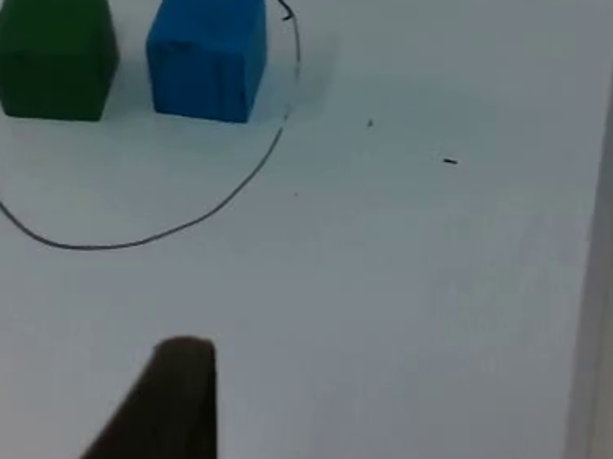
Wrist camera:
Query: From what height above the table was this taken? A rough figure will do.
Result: around 38 centimetres
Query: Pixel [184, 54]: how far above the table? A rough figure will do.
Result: around 5 centimetres
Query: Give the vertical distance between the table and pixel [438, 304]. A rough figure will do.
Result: around 0 centimetres
